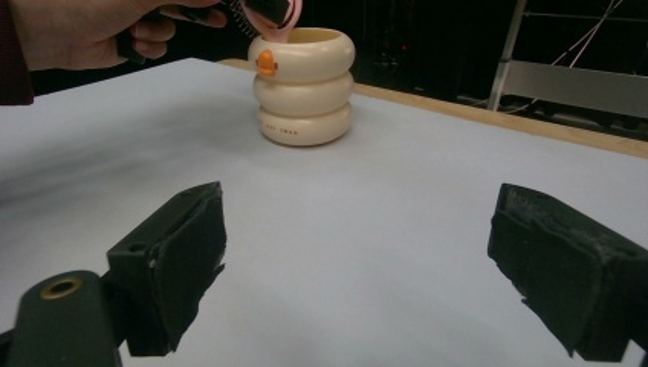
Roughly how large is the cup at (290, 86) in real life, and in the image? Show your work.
Actual size ≈ 9.4 cm
Opposite edges: (254, 86), (352, 86)
Apparent size = 352 - 254 = 98 px
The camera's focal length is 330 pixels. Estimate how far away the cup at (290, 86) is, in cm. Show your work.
Depth = focal length · actual size / apparent size = 330 · 9.4 / 98 = 31.7 cm
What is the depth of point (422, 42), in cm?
184.5
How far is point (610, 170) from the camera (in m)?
0.29
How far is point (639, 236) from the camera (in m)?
0.23
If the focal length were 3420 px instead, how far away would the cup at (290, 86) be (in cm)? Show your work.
Depth = focal length · actual size / apparent size = 3420 · 9.4 / 98 = 328.0 cm
